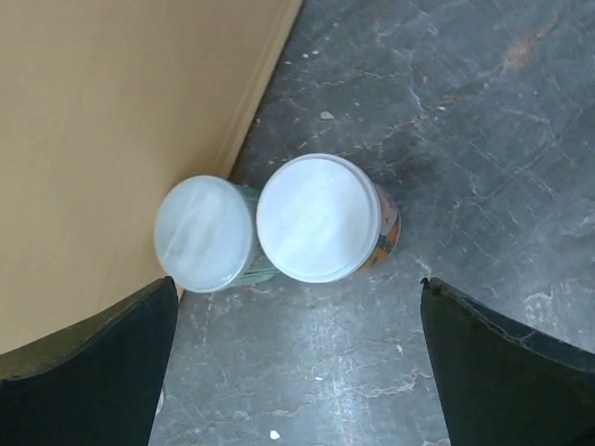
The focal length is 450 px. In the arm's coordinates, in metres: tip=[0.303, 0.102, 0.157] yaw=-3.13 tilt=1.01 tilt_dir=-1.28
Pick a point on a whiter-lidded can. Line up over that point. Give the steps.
Whiter-lidded can: pixel (316, 218)
Where the gripper would land: (390, 283)
Error right in the image ≈ -0.021 m
Error up in the image ≈ 0.034 m
Image right, in the arm's axes = (cos(yaw), sin(yaw)) = (cos(-3.13), sin(-3.13)) = (-1.000, -0.012)
Image up, in the arm's axes = (-sin(yaw), cos(yaw)) = (0.012, -1.000)
Move = error right × image right + error up × image up = -0.021 × (-1.000, -0.012) + 0.034 × (0.012, -1.000) = (0.021, -0.034) m
New position = tip + move = (0.303, 0.102) + (0.021, -0.034) = (0.324, 0.068) m
Distance to move = √(0.021² + (-0.034)²) = 0.040 m
Already lined up (within 0.02 m)? 0.040 ≥ 0.02, so no
